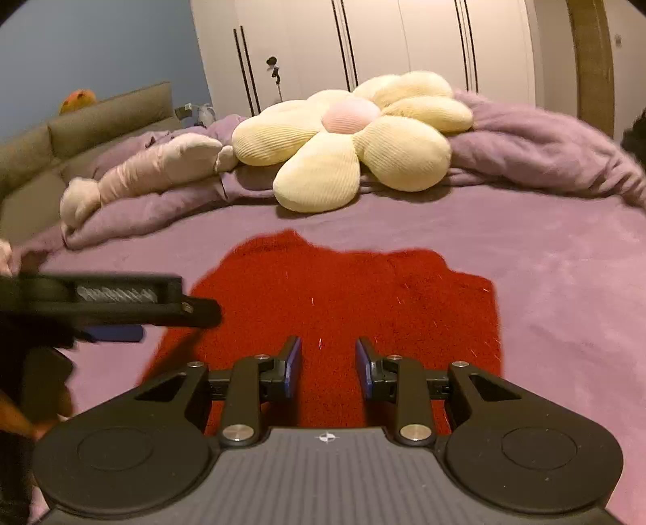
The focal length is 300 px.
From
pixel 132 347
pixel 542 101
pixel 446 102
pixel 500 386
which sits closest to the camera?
pixel 500 386

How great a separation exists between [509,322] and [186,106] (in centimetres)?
245.5

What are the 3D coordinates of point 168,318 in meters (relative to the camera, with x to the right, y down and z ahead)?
(-0.076, 0.022, 0.130)

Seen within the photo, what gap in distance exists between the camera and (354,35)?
5.021ft

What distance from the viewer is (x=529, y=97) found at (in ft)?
4.389

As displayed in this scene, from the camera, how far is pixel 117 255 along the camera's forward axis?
1.857ft

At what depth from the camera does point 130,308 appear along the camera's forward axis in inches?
4.49

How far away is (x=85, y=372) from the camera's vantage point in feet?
0.896

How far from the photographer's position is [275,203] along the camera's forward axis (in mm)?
608

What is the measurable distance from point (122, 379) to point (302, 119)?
596 mm

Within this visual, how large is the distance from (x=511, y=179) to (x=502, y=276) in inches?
11.44

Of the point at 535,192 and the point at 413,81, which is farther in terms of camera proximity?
the point at 413,81

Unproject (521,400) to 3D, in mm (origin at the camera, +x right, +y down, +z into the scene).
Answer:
(50, 33, 60)

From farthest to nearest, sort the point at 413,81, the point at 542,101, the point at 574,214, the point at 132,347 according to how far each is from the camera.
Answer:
the point at 542,101
the point at 413,81
the point at 574,214
the point at 132,347

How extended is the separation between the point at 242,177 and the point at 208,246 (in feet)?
0.684

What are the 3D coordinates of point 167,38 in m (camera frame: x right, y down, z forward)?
(-1.223, -1.805, 1.550)

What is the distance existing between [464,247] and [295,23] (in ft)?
7.000

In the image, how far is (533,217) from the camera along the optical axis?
1.226 feet

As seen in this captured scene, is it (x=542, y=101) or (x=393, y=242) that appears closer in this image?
(x=393, y=242)

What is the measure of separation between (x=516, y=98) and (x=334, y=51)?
1239mm

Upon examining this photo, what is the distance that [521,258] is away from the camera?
0.307 metres

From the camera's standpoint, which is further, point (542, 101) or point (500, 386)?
point (542, 101)

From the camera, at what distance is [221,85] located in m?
2.037
